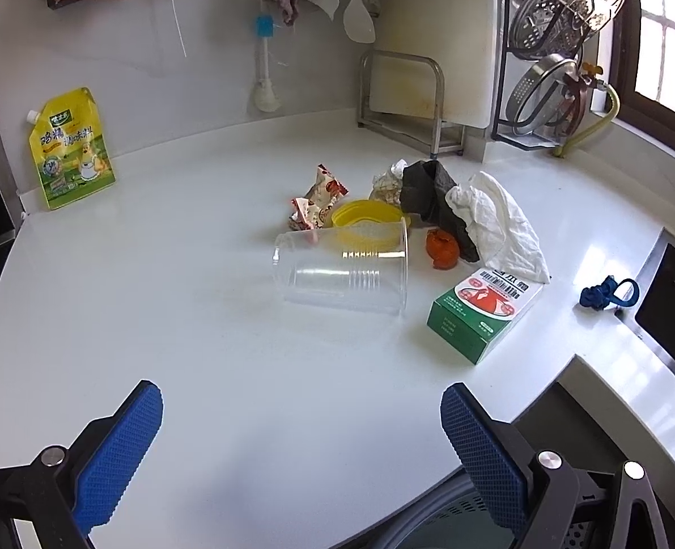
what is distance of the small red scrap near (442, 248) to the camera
Approximately 0.302 m.
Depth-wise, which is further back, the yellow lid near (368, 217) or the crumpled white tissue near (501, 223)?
The yellow lid.
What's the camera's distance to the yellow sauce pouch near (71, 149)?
Approximately 0.401 m.
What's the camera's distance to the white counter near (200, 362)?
Approximately 0.221 m.
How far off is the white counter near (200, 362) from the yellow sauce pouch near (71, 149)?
Approximately 0.450 m.
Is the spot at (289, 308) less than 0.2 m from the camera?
Nope.
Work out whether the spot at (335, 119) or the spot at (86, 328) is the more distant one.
The spot at (335, 119).
